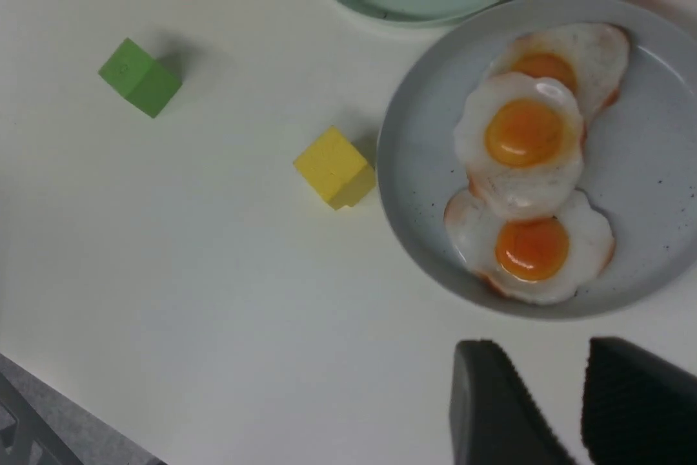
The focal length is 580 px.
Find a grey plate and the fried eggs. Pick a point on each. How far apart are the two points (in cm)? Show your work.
Grey plate: at (650, 161), depth ≈ 31.7 cm
Fried eggs: at (522, 161), depth ≈ 32.2 cm
Offset in the image plane ≈ 6.7 cm
Depth offset = 32.2 - 31.7 = 0.5 cm
Straight-line distance = √(offset in the image plane² + depth offset²) = √(6.7² + 0.5²) = 6.7 cm
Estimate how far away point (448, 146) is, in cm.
35.7
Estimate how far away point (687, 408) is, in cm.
8.6
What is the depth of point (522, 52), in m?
0.346
